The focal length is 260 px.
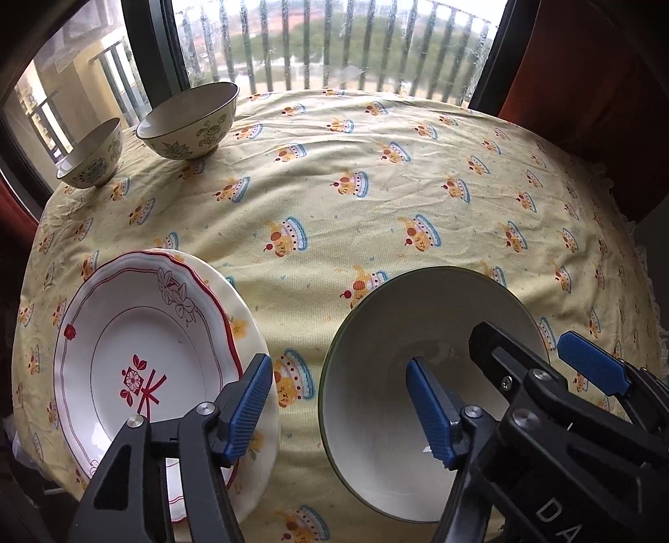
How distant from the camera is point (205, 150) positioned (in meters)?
0.23

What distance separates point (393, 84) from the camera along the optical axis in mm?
1500

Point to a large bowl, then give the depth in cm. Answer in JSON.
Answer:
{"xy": [397, 318], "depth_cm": 12.3}

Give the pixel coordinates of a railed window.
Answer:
(314,50)

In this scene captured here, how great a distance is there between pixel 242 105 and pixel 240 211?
0.779 ft

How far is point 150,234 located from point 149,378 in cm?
14.8

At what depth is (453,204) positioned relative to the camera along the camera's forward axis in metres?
0.23

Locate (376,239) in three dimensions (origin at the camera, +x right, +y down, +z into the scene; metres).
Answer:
(0.033, -0.045, 0.213)

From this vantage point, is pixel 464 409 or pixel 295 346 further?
pixel 295 346

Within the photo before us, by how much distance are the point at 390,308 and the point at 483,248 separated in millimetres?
160

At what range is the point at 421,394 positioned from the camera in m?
0.09

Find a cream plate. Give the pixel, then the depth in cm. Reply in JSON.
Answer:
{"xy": [251, 334], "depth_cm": 13.4}

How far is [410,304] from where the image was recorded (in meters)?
0.12

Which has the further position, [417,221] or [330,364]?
[417,221]

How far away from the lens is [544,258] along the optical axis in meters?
0.22

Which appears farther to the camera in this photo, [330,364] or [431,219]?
[431,219]

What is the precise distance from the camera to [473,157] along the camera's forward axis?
27.9 cm

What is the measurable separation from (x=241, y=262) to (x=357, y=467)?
0.547ft

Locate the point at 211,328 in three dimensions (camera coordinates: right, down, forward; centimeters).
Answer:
(-6.6, 1.9, 12.3)

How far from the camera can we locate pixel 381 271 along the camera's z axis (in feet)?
0.66
